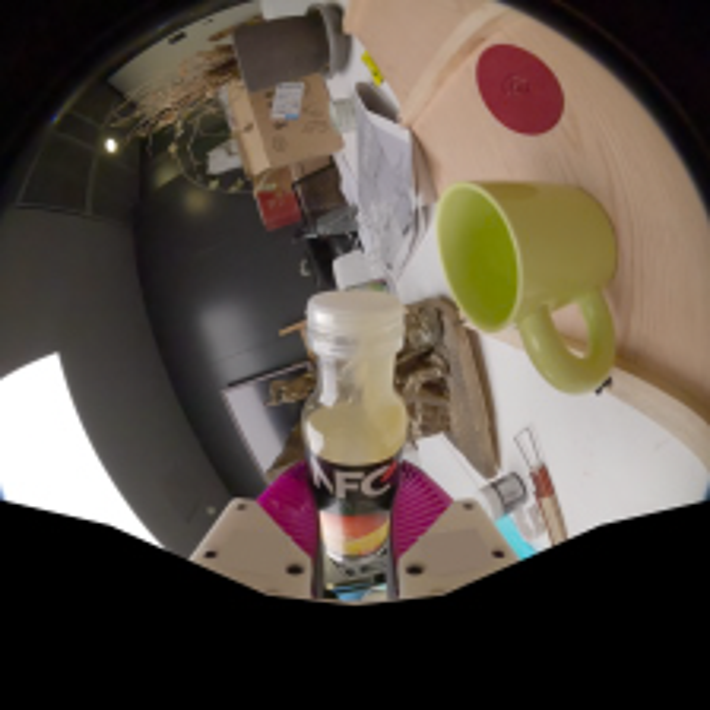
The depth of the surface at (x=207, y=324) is 228 cm.
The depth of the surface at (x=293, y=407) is 240 cm.
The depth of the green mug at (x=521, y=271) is 9 cm.
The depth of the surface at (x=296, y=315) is 234 cm.
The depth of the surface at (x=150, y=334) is 221 cm.
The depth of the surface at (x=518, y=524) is 29 cm.
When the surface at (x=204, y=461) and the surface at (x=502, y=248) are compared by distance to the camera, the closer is the surface at (x=502, y=248).
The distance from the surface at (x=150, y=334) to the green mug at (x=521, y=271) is 302 cm.
